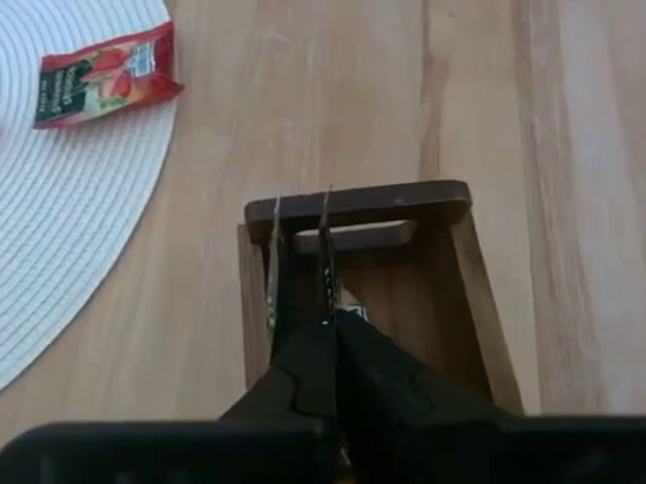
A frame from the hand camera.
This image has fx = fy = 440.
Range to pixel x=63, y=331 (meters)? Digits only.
0.173
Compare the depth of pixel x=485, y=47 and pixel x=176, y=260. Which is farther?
pixel x=485, y=47
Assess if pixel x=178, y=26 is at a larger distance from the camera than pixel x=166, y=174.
yes
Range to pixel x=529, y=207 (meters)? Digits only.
0.201
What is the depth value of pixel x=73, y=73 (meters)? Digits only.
0.220
